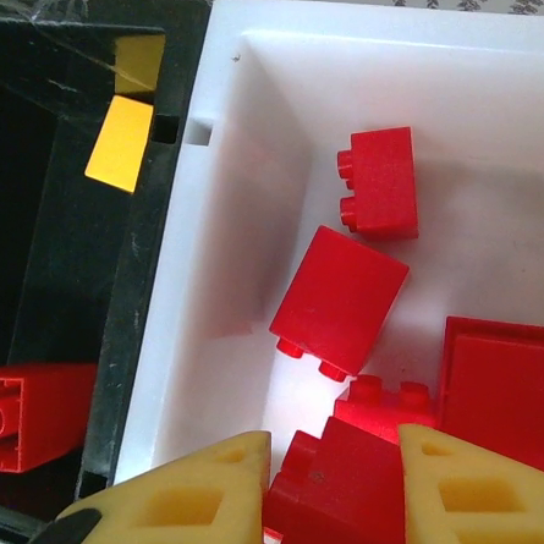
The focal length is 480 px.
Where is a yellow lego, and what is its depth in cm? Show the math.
Pixel: (115, 160)
Edge pixels: (108, 183), (135, 102)
Apparent size = sqrt((135 - 108)^2 + (183 - 102)^2) = 85 px
True size ≈ 3.1 cm
Distance = focal length * true size / apparent size = 480 * 3.1 / 85 = 17.5 cm
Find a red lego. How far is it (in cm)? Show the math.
Pixel: (346, 285)
Edge pixels: (312, 354), (365, 246)
Apparent size = sqrt((365 - 312)^2 + (354 - 246)^2) = 120 px
True size ≈ 3.8 cm
Distance = focal length * true size / apparent size = 480 * 3.8 / 120 = 15.2 cm
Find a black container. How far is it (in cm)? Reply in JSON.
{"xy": [44, 252], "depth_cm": 21.1}
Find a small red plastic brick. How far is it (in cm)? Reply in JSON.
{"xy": [15, 417], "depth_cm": 16.5}
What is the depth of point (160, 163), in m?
0.117
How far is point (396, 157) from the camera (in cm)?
15.0
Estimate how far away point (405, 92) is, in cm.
12.5
